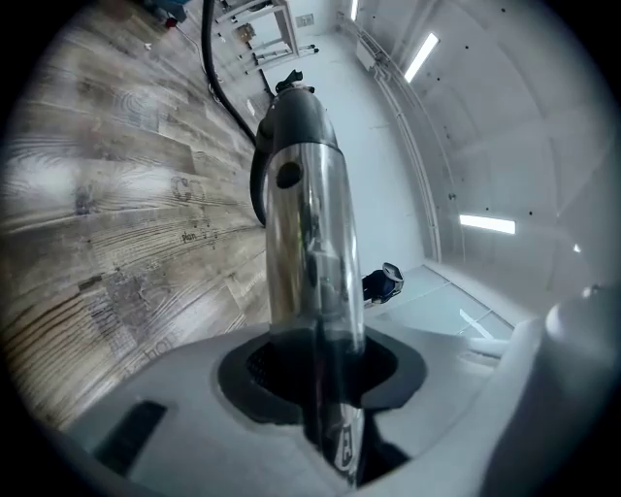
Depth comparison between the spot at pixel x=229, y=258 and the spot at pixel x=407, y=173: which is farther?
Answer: spot at pixel x=407, y=173
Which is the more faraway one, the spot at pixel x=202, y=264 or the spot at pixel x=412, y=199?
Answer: spot at pixel x=412, y=199
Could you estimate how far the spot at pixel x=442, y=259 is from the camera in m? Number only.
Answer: 3.16
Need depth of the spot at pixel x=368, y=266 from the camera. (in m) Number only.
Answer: 3.67
